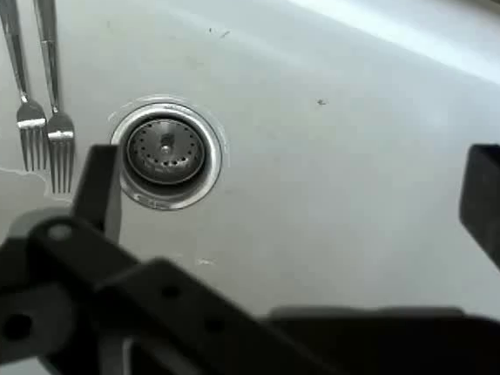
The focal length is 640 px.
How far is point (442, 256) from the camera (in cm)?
64.1
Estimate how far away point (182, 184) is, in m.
0.665
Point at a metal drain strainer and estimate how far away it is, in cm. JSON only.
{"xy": [166, 144], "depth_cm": 65.7}
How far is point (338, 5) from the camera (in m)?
0.399
